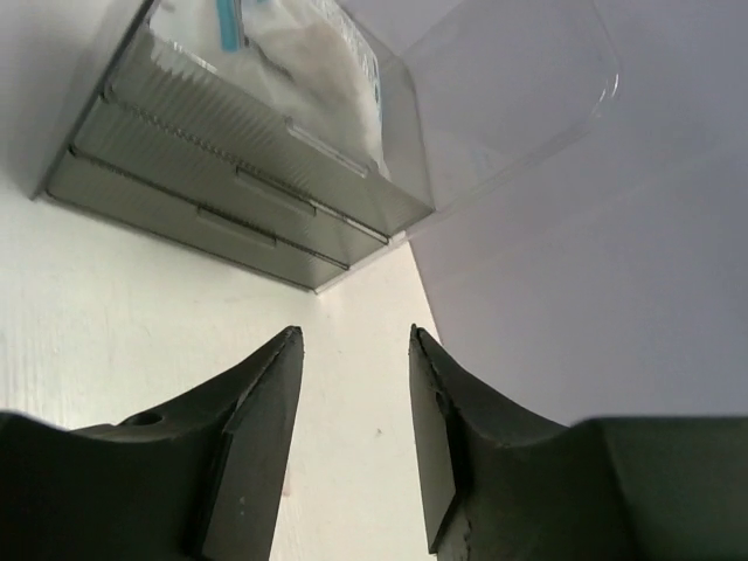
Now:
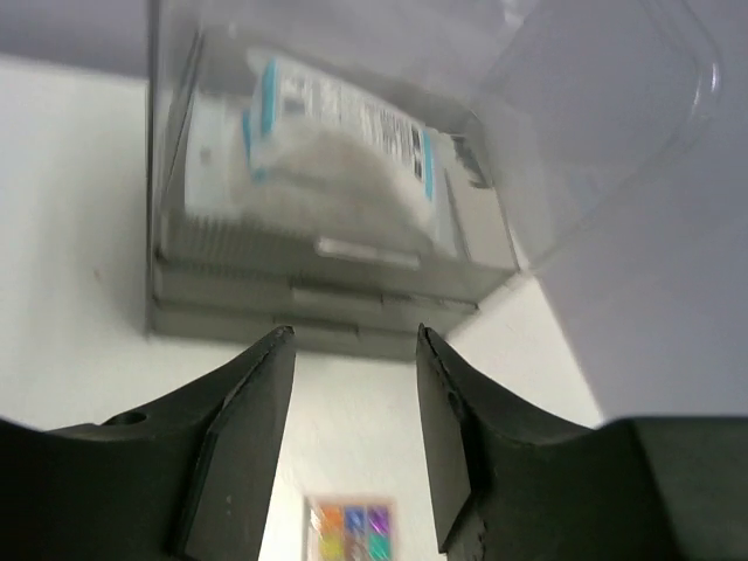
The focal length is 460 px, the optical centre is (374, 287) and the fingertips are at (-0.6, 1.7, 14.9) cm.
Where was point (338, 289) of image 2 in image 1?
[278, 187]
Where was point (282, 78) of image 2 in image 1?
out of view
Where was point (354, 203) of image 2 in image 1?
[315, 106]
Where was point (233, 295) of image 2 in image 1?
[164, 165]
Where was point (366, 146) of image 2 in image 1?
[348, 52]
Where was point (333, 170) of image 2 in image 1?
[309, 64]
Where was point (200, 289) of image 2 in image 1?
[130, 148]
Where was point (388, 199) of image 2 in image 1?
[350, 111]
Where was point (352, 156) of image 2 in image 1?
[332, 57]
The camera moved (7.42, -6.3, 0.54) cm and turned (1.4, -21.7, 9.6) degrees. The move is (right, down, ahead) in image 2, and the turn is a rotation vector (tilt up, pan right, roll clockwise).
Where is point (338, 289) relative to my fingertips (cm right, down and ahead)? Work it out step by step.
In image 1: (278, 187)
Lens distortion: small
Without the rotation = (278, 187) rotated by (-1.4, 21.7, -9.6) degrees = (439, 202)
Parallax in x = 439 - 338 = 101 px
Pixels from centre = 439 - 374 = 65 px
Depth = (focal length * move right - pixels from centre * move ahead) / parallax = (460 * 7.42 - 65 * 0.54) / 101 = (3413.2 - 35.1) / 101 = 3378.1 / 101 = 33.4 cm
Right of the camera = (x - centre x) * depth / focal length = (338 - 374) * 33.4 / 460 = -2.6 cm
Down from the camera = (y - centre y) * depth / focal length = (289 - 287) * 33.4 / 460 = 0.1 cm
Offset = (right, down, depth) - fingertips = (-2.6, 0.1, 33.4) - (-0.6, 1.7, 14.9) = (-2.0, -1.6, 18.5) cm
Between the fingers? no
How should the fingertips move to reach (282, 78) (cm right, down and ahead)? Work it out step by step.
In image 1: out of view, so can't triangulate
Estimated depth ~ 28.1 cm
Right of the camera ~ -5.7 cm
Down from the camera ~ -12.9 cm
Offset = (right, down, depth) - fingertips = (-5.7, -12.9, 28.1) - (-0.6, 1.7, 14.9) = (-5.1, -14.6, 13.2) cm
Between the fingers? no
